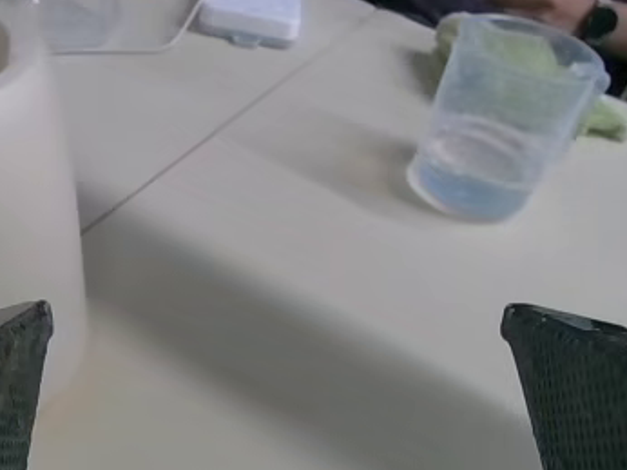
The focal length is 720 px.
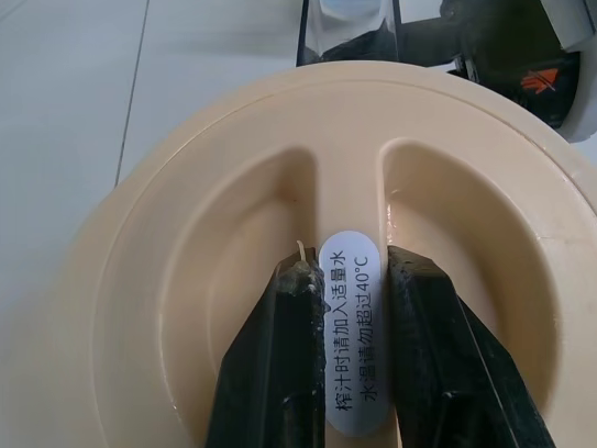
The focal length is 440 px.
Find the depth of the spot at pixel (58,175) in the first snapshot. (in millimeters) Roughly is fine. 248 mm
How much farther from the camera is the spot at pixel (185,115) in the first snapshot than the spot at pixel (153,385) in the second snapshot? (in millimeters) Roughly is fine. 416 mm
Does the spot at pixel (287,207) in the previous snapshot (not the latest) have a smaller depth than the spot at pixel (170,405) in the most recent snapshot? no
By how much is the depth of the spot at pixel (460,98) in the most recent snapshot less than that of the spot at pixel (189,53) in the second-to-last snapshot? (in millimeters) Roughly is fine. 470 mm
